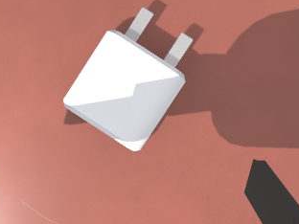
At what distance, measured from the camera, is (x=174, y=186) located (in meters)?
0.178

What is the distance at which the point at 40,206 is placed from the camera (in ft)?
0.555

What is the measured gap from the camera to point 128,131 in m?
0.153

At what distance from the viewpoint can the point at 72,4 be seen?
168 millimetres

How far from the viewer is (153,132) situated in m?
0.176

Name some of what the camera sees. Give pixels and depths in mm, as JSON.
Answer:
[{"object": "plug", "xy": [127, 84], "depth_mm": 153}]

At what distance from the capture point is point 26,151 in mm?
167

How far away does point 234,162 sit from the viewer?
0.181 metres
